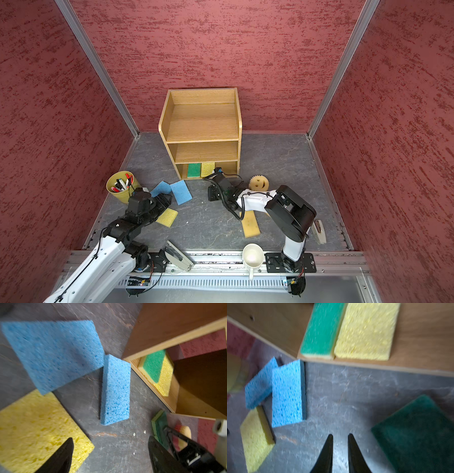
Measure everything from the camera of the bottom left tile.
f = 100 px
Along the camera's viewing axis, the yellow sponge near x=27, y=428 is 10.8 cm out.
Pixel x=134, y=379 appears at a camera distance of 26.3 cm.
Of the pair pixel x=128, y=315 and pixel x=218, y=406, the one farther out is pixel x=218, y=406.
